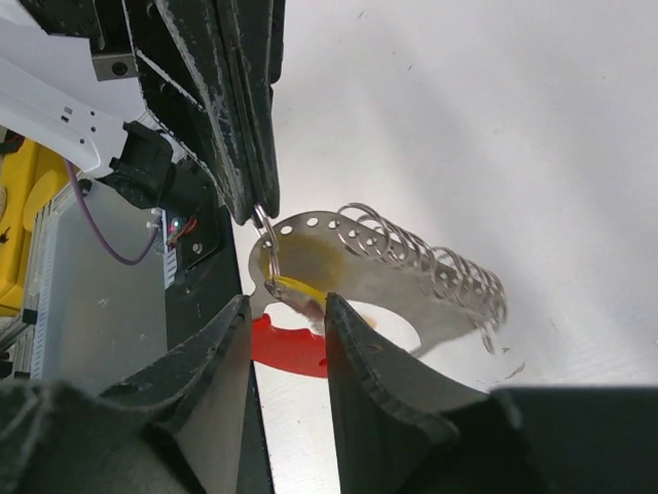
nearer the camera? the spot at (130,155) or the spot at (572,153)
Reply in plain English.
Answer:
Between the spot at (130,155) and the spot at (572,153), the lens is nearest to the spot at (572,153).
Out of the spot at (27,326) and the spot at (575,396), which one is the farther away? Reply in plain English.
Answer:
Of the two, the spot at (27,326) and the spot at (575,396), the farther is the spot at (27,326).
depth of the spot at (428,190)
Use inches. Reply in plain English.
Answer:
Along the camera's viewing axis, the spot at (428,190) is 16 in out.
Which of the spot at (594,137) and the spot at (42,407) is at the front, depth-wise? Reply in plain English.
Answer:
Of the spot at (594,137) and the spot at (42,407), nearest the camera position is the spot at (42,407).
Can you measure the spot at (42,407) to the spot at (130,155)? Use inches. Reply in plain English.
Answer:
As the crow flies, the spot at (42,407) to the spot at (130,155) is 22 in.
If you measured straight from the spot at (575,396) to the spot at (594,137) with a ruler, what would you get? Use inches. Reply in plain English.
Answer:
The segment joining the spot at (575,396) and the spot at (594,137) has a length of 15 in.
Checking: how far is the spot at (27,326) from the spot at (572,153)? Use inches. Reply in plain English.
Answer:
Straight-line distance, the spot at (27,326) to the spot at (572,153): 36 in.
